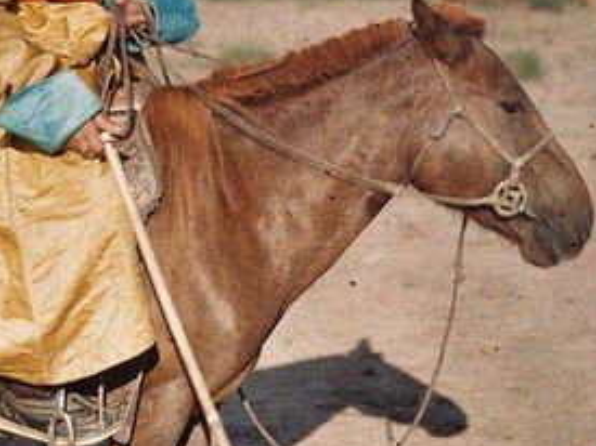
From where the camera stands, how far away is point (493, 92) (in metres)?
4.22

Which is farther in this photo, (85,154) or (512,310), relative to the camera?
(512,310)

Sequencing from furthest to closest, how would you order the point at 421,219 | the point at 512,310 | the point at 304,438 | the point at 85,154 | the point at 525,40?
the point at 525,40, the point at 421,219, the point at 512,310, the point at 304,438, the point at 85,154

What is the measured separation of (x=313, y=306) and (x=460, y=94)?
204 inches

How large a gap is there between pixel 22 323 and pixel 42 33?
904 mm

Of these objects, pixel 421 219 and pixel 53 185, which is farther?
pixel 421 219

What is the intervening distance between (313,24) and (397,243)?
20.1 m

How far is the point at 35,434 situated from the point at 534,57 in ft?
57.9

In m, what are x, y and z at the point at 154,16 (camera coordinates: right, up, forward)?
(-0.46, 0.67, 4.29)

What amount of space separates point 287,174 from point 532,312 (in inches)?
200

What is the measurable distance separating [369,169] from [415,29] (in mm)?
465

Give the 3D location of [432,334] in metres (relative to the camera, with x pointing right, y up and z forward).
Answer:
(0.85, -0.71, 8.66)

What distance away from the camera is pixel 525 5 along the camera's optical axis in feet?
118

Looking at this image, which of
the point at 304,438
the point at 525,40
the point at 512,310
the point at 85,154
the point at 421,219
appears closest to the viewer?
the point at 85,154

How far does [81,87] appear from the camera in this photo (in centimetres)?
380

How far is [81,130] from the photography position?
386cm

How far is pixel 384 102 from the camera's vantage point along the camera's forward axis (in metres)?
4.25

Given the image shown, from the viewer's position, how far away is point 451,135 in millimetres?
4233

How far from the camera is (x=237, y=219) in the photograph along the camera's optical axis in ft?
13.8

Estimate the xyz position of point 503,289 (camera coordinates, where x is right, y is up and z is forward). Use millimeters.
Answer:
(1446, -462, 9567)

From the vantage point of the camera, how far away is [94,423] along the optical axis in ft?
13.6

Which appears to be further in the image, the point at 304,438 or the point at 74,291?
the point at 304,438

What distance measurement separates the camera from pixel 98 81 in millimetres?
4155
